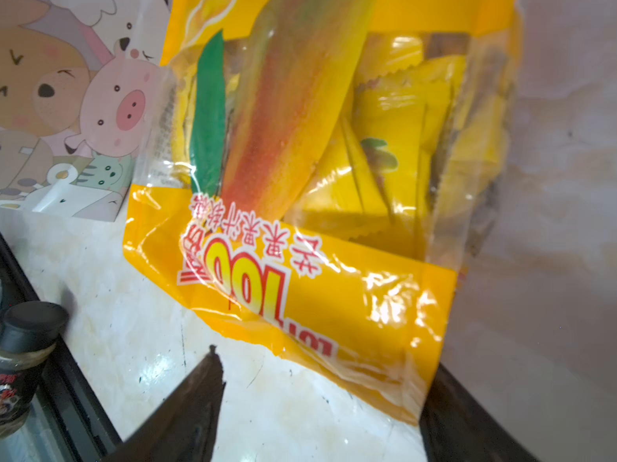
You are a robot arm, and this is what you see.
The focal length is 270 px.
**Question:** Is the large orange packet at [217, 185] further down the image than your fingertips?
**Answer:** No.

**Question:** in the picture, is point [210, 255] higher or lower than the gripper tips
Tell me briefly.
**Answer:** Point [210, 255] is higher in the picture.

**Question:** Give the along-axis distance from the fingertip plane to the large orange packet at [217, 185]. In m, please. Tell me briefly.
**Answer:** Estimated 0.033m.

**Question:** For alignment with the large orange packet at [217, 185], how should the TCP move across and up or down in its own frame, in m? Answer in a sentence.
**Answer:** Move the gripper 0.036m left and 0.051m up.

